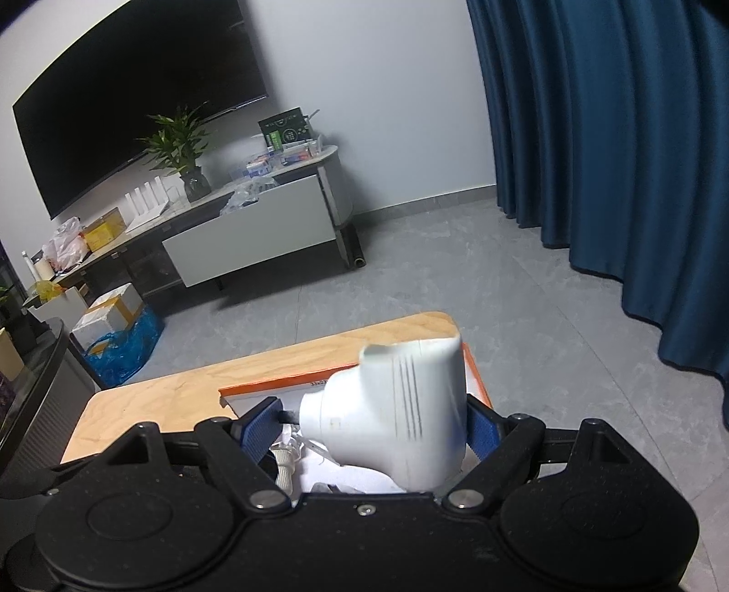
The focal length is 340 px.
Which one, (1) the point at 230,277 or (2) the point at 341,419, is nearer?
(2) the point at 341,419

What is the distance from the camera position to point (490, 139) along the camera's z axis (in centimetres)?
143.7

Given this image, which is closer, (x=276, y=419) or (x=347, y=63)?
(x=276, y=419)

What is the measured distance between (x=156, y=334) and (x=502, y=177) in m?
1.628

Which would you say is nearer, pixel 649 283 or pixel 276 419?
pixel 276 419

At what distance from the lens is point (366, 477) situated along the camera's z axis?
253 mm

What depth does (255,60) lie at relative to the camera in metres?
1.058

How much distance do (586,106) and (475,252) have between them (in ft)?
2.267

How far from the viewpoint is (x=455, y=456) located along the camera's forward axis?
0.103 metres

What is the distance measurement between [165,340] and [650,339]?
1738mm

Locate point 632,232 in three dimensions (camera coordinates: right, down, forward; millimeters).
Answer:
(706, -234, 681)

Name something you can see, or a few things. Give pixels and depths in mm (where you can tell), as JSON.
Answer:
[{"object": "dark wall screen", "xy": [137, 105], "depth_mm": 1031}, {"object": "ribbed white cap", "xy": [285, 465]}, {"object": "blue curtain", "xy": [615, 160], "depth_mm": 639}, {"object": "potted plant", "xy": [182, 150], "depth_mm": 1097}, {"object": "grey tiled floor", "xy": [456, 273], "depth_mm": 1147}, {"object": "white media cabinet", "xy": [255, 237], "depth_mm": 1142}]

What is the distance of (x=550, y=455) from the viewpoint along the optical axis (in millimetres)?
83

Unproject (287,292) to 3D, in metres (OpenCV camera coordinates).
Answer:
(-0.315, -0.113, 1.318)

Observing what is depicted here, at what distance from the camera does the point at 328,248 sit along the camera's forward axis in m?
1.521

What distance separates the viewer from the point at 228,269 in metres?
1.198

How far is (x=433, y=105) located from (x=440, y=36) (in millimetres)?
357

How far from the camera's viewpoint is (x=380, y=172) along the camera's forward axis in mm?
1528
